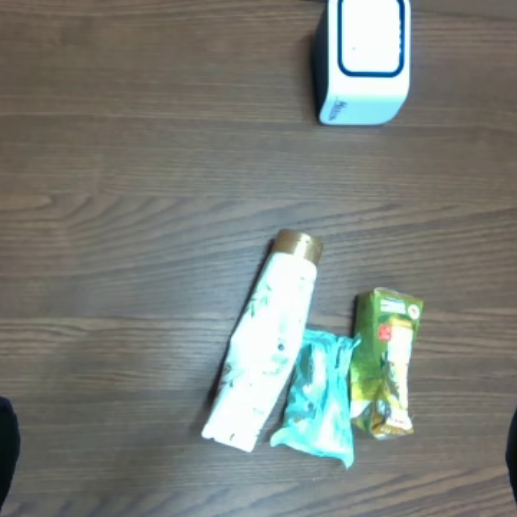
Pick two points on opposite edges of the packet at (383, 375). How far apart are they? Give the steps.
Real size ≈ 13.6 cm
Edges: (378, 437), (391, 291)
Size in pixels = √((391 − 378)² + (437 − 291)²) = 147 px
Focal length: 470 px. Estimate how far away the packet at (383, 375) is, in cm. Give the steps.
Distance from the camera = focal length × real size ÷ size in pixels = 470 × 13.6 ÷ 147 = 43.5 cm
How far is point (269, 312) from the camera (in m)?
0.437
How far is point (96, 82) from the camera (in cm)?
49.8
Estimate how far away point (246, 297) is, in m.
0.476
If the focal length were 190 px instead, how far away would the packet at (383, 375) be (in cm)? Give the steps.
Distance from the camera = focal length × real size ÷ size in pixels = 190 × 13.6 ÷ 147 = 17.6 cm
